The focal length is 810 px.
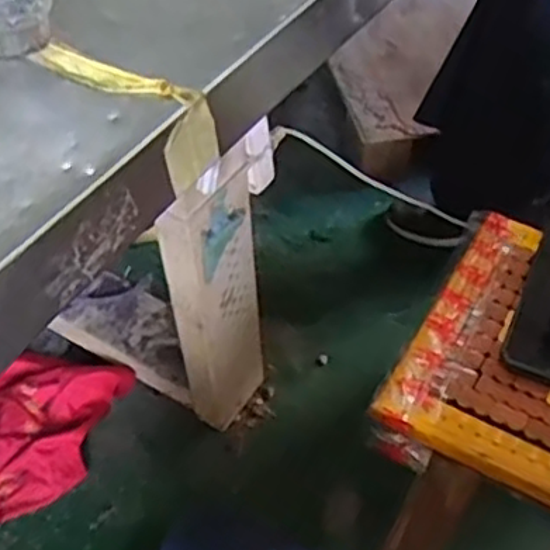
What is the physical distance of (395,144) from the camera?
137.7 cm

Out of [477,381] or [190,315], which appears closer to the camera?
[477,381]

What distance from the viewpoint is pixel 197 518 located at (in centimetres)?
108.3

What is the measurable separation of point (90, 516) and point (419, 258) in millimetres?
652

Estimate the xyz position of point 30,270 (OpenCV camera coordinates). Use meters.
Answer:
(-0.121, -0.002, 0.410)

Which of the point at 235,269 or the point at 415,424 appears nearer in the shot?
the point at 415,424

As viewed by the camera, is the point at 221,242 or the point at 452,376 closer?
the point at 452,376

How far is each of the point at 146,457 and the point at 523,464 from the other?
64.0 centimetres

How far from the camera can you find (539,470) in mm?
580

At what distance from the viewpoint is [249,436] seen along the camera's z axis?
1.11 meters

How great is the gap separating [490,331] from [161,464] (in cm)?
59.3

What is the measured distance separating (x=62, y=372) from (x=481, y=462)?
697 millimetres

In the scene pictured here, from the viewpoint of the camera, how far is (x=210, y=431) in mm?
1113

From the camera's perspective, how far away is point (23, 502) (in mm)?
1059

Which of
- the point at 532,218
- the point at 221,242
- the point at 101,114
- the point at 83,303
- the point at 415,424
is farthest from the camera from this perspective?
the point at 532,218

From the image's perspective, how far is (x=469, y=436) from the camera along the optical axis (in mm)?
600

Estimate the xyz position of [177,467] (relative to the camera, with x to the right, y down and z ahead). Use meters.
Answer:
(-0.130, 0.259, 1.103)

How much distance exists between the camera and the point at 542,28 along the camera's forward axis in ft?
2.69

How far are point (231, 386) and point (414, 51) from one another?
0.83m

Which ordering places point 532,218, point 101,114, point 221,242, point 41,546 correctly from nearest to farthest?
point 101,114 → point 221,242 → point 41,546 → point 532,218

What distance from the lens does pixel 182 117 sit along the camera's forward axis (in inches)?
18.32

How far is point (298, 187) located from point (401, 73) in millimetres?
304

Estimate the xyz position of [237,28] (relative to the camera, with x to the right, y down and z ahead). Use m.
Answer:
(-0.023, -0.152, 0.501)
